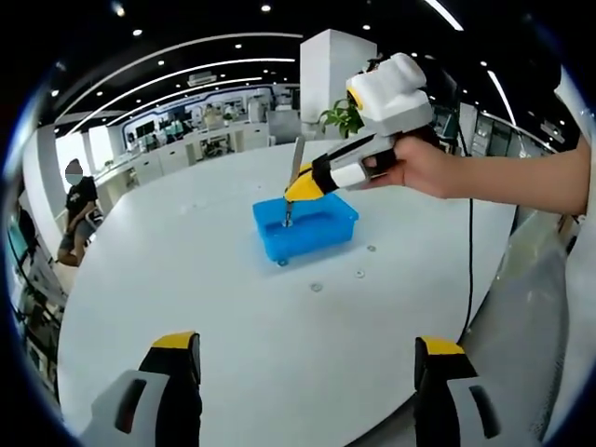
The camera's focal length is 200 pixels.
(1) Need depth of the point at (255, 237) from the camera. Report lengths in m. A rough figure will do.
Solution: Maybe 0.38 m.
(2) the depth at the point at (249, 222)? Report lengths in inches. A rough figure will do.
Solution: Roughly 17 in from the viewpoint.
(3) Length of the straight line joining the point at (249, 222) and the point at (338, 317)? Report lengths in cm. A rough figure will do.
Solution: 29 cm
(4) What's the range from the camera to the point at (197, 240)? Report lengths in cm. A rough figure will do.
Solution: It's 37 cm away.
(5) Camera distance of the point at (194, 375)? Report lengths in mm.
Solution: 63 mm or so.
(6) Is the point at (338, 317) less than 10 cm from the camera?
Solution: no
